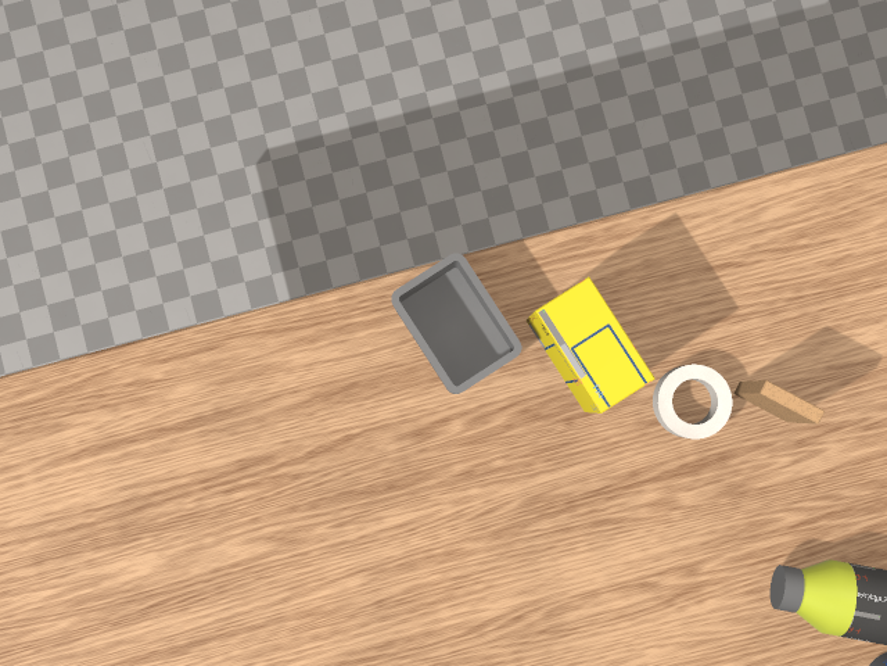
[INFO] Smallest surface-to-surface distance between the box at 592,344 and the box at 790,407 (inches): 3
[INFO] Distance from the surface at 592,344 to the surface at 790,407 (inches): 5
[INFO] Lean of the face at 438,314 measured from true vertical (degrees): 90
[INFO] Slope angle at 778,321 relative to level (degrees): 0
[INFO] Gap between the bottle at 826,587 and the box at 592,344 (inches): 6
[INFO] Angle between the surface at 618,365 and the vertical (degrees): 90
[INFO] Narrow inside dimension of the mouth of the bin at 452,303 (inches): 2
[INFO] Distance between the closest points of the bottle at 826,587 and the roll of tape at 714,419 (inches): 4
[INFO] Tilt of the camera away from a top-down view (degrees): 4
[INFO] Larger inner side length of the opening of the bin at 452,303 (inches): 3
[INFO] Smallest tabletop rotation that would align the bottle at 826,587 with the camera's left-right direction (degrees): 11
